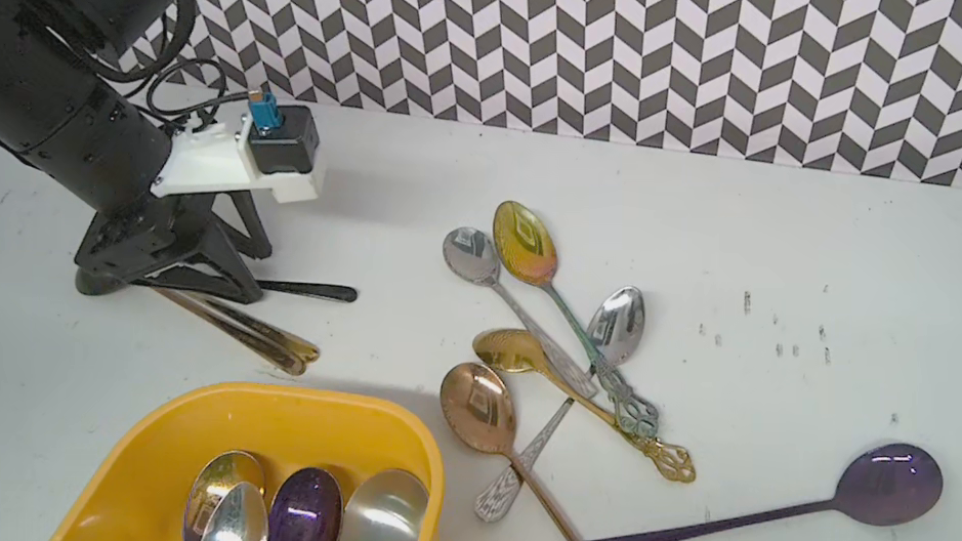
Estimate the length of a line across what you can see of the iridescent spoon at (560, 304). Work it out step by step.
Actual size ≈ 18.6 cm
Endpoints: (500, 205), (641, 436)
Size in the image = sqrt((641 - 500)^2 + (436 - 205)^2) = 271 px
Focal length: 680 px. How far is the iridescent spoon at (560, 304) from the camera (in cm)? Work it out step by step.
Distance = focal length * actual size / size in the image = 680 * 18.6 / 271 = 46.7 cm
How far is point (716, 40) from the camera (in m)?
0.54
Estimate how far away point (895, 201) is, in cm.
57.2
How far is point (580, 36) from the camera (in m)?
0.56
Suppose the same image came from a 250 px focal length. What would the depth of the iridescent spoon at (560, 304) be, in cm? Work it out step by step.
Distance = focal length * actual size / size in the image = 250 * 18.6 / 271 = 17.2 cm
